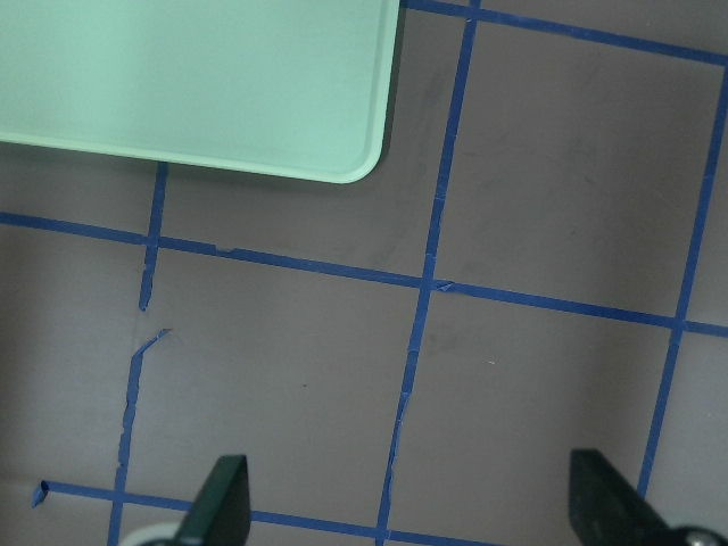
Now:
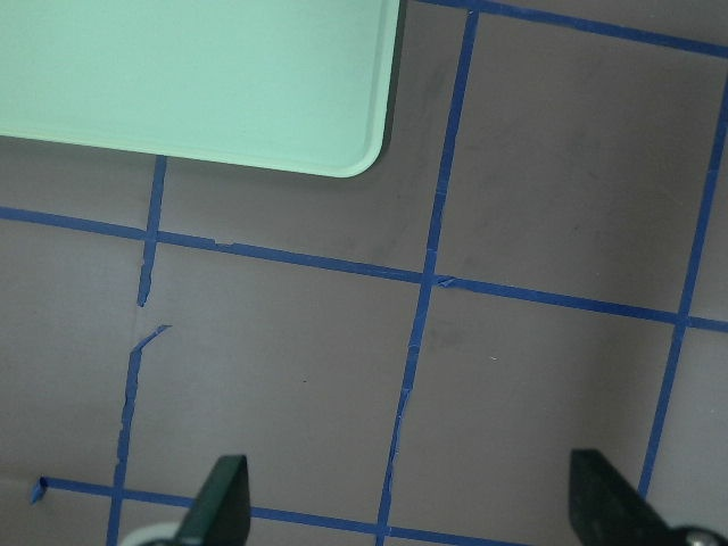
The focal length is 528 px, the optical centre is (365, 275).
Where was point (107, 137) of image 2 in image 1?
[109, 143]
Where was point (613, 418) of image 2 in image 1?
[611, 421]
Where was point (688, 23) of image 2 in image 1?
[683, 31]
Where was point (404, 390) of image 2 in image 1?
[403, 394]
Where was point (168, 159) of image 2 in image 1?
[169, 165]
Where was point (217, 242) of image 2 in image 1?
[219, 248]
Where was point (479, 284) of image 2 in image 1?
[477, 289]
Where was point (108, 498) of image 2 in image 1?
[109, 502]
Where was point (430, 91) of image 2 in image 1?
[429, 98]
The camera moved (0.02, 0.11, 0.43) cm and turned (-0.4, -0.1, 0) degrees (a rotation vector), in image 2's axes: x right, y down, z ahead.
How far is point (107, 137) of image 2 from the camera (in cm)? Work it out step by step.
Match in image 1: (109, 143)
Lens distortion: small
Corrected for the turn = (109, 143) rotated by (0.4, 0.1, 0) degrees = (110, 139)
Disparity in x = 110 - 107 = 3 px, too small to triangulate
Depth by eye ≈ 44.7 cm
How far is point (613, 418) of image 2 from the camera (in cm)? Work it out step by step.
Match in image 1: (611, 421)
Lens distortion: small
Corrected for the turn = (611, 421) rotated by (0.4, 0.1, 0) degrees = (612, 417)
Disparity in x = 612 - 613 = -1 px, too small to triangulate
Depth by eye ≈ 48.9 cm
